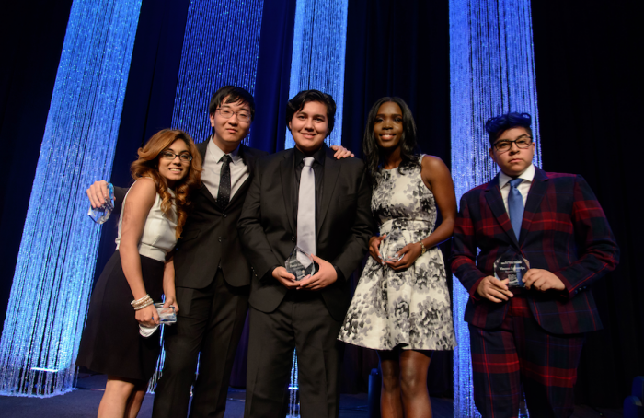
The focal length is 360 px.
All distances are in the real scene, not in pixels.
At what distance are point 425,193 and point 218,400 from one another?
1228 mm

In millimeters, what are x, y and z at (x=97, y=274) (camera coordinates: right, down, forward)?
(-2003, 586, 3186)

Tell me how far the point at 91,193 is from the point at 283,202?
78 cm

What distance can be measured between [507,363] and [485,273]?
1.08 feet

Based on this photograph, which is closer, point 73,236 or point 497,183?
point 497,183

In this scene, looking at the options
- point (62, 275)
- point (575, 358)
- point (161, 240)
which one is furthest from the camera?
point (62, 275)

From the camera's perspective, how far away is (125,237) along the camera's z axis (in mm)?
1359

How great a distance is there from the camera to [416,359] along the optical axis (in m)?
1.30

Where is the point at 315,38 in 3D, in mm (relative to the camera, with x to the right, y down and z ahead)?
(-55, -1372, 2875)

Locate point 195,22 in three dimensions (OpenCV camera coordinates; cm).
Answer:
(-116, -171, 328)

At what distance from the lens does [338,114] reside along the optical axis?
9.02ft

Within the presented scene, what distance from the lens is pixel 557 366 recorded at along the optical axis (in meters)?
1.21

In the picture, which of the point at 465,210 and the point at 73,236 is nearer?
the point at 465,210

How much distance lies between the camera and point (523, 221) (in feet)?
4.42

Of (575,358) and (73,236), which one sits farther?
(73,236)

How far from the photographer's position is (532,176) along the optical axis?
1.42 meters

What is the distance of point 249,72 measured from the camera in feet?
10.3

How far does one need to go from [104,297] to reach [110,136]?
204 cm

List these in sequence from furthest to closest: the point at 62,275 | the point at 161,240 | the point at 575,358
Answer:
1. the point at 62,275
2. the point at 161,240
3. the point at 575,358

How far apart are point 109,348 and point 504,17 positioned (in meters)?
3.15

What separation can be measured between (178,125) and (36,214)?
127 cm

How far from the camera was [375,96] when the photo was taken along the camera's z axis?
3115 mm

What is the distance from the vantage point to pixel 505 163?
1.45 m
